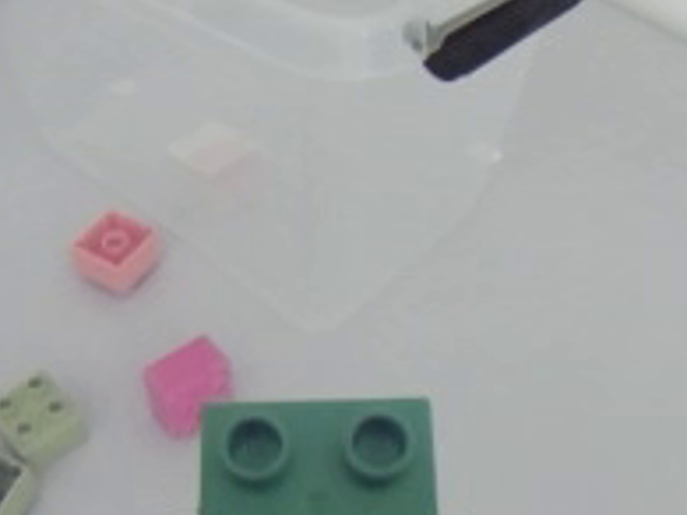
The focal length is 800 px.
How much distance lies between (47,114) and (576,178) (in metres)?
0.313

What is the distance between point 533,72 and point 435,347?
0.875 ft

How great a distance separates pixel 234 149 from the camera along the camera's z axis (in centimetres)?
31.7

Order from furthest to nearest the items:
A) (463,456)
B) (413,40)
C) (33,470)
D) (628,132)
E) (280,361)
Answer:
(628,132) > (280,361) > (463,456) > (33,470) > (413,40)

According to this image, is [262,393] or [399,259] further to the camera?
[399,259]

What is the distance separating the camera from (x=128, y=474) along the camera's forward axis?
0.317m

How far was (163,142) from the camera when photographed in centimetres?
35.4

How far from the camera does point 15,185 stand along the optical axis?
43.8 centimetres

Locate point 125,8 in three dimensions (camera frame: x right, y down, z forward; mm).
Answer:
(-86, -100, 300)

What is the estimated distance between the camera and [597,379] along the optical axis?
367 millimetres

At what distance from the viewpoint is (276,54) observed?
237 millimetres

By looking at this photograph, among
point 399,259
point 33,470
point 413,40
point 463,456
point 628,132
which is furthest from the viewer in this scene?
point 628,132

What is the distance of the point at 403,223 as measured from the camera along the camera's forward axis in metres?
0.372

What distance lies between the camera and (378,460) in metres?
0.102

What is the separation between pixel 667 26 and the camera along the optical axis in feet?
2.054

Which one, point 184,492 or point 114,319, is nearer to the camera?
point 184,492

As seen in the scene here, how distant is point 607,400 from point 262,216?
0.180 m

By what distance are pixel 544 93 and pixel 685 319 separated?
0.203 meters

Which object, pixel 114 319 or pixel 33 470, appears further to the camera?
pixel 114 319

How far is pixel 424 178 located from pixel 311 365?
0.099 m

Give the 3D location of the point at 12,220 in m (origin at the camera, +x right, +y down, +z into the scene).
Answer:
(-0.183, -0.023, 0.417)

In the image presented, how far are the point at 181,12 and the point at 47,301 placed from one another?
185 millimetres

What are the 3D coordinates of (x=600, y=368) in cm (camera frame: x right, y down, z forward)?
(12.4, 5.2, 37.1)
